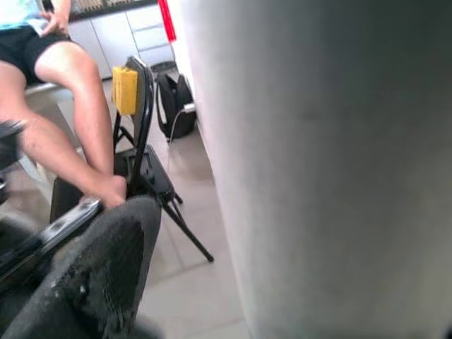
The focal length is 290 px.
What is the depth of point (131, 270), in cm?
7.3
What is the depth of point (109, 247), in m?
0.07
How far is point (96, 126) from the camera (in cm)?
84.2
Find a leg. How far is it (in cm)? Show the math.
Pixel: (65, 65)
Edges: (51, 44), (112, 149)
Size in the image = √((112 - 51)² + (149 - 44)²) = 121 px
Real size ≈ 36.7 cm
Distance = focal length · real size / size in the image = 290 · 36.7 / 121 = 88.0 cm
